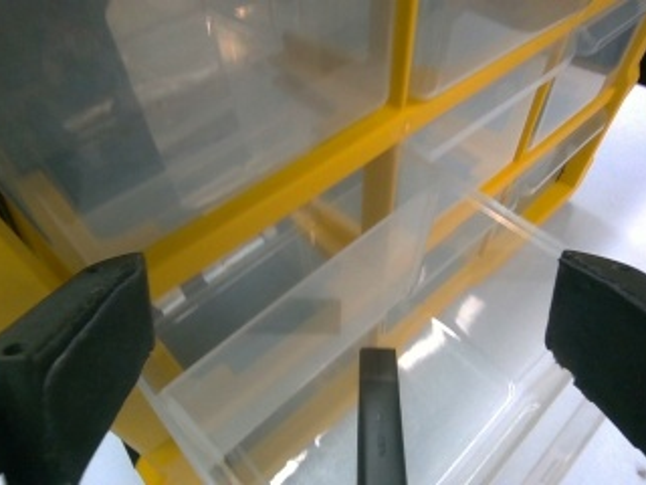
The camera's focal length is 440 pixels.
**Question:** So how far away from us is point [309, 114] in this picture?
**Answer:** 13.2 cm

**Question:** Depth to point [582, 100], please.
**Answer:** 30.1 cm

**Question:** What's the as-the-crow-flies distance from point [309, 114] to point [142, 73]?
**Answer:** 5.4 cm

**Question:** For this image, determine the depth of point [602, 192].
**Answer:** 42.4 cm

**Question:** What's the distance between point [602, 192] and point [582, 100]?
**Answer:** 16.1 cm

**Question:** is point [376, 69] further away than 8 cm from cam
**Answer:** Yes

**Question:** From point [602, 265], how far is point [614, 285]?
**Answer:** 0.8 cm

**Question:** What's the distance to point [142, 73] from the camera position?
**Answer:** 9.0 cm

